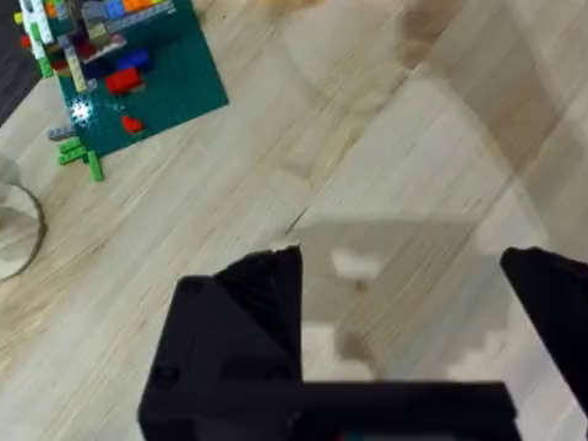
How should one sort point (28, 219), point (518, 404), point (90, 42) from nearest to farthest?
point (518, 404) < point (90, 42) < point (28, 219)

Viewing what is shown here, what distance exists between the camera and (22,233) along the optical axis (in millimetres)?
449

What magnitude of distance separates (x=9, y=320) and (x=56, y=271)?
0.07 metres

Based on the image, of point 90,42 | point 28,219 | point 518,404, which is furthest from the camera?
point 28,219

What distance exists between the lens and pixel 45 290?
1.459 feet

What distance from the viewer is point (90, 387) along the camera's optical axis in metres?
0.42

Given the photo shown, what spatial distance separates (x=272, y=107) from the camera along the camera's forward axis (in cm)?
44.4

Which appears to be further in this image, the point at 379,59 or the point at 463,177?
the point at 379,59

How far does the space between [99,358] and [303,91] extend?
1.061 ft

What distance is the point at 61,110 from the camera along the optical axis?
474mm

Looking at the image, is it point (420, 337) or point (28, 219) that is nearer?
point (420, 337)

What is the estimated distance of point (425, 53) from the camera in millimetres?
431

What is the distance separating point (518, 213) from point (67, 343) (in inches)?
17.25

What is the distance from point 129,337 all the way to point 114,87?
0.24 meters

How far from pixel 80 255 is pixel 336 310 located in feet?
0.85

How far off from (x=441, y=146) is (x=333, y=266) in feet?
0.49

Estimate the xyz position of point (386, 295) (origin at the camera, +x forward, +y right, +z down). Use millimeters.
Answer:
(399, 83, 68)

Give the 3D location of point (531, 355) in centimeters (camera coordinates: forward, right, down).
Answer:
(37.5, 20.2, 11.5)

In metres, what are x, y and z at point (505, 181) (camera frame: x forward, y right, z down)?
(0.401, 0.192, -0.035)

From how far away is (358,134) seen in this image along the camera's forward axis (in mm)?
427

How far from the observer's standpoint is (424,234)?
40.4 centimetres

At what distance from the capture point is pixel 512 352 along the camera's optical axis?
37.7 cm
